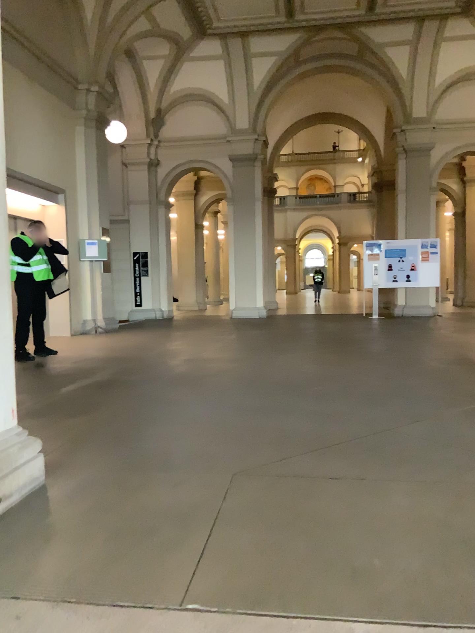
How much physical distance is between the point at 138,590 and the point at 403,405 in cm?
259

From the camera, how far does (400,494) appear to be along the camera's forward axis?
2.14 metres

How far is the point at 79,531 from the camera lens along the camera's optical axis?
1861mm

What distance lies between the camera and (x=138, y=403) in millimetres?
3820

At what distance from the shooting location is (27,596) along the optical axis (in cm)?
149

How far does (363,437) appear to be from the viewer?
2936 mm

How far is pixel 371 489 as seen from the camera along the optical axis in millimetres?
2197

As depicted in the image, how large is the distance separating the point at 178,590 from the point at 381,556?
65 centimetres

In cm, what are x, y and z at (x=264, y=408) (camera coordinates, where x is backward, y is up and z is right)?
(-365, -68, 20)

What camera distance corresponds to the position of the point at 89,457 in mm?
2635

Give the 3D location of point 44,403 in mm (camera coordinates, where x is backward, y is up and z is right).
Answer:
(-3785, -673, -1381)

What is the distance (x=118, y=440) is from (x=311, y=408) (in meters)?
1.38

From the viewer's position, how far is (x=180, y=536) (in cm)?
181

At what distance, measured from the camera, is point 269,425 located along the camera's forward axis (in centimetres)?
322

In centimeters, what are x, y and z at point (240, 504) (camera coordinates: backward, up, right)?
(-207, -77, 1)

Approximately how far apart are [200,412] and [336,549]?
6.22 ft

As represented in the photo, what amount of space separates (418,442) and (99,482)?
166 centimetres
